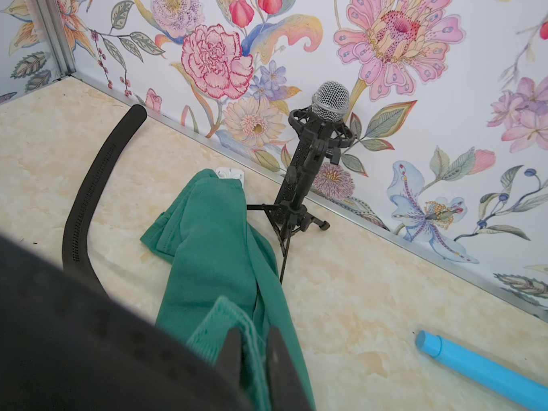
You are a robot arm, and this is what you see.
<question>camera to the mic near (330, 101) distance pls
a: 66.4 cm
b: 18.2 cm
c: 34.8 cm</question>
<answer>c: 34.8 cm</answer>
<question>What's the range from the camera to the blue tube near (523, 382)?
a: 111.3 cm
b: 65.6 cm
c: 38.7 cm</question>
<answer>c: 38.7 cm</answer>
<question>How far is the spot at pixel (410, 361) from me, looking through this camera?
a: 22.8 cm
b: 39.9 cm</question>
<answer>b: 39.9 cm</answer>
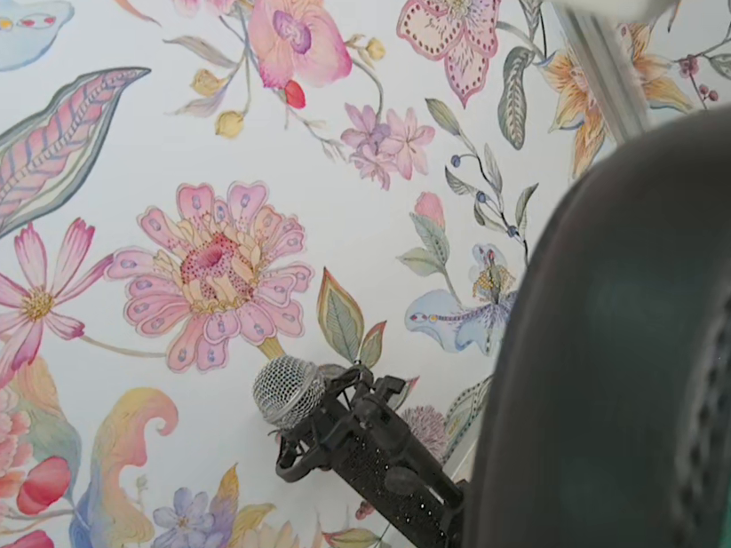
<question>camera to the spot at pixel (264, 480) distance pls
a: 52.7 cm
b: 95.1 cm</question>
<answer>a: 52.7 cm</answer>
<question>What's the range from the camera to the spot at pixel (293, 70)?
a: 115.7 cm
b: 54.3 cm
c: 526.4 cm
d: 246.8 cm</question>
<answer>b: 54.3 cm</answer>
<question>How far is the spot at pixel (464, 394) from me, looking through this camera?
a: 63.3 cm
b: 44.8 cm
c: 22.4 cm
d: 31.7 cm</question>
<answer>a: 63.3 cm</answer>
